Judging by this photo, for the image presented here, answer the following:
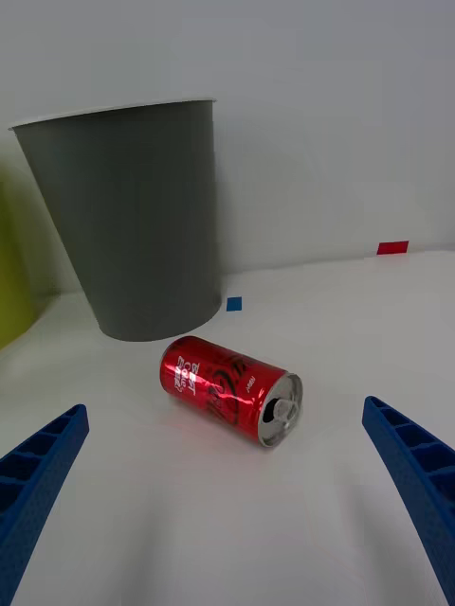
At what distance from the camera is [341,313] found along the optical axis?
0.41 metres

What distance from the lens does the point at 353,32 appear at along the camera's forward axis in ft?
1.39

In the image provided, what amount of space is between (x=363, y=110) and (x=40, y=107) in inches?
15.76

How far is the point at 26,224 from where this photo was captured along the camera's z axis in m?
0.52

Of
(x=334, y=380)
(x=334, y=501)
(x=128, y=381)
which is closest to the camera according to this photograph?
(x=334, y=501)

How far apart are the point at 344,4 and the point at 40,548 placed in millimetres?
570

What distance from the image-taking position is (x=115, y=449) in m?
0.28

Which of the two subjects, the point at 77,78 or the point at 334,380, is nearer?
the point at 334,380

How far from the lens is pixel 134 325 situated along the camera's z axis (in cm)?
40.5

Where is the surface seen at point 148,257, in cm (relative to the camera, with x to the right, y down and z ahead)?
(-7.7, -4.6, 36.7)

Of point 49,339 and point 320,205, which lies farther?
point 320,205

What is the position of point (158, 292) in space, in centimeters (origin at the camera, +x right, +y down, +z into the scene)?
(-7.0, -1.2, 38.8)

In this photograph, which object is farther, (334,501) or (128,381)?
(128,381)

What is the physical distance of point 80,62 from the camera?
43.1 centimetres

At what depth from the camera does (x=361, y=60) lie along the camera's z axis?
43.7cm

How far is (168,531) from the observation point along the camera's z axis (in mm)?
214

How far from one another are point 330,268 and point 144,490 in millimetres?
398

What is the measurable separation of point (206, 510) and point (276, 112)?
442mm

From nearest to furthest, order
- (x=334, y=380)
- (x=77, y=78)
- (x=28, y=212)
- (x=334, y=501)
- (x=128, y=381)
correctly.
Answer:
1. (x=334, y=501)
2. (x=334, y=380)
3. (x=128, y=381)
4. (x=77, y=78)
5. (x=28, y=212)

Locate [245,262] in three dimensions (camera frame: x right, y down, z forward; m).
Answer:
(0.030, -0.062, 0.560)

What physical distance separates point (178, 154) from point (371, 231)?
32.7 cm

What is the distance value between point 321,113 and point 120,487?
1.520 feet

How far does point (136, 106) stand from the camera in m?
0.30
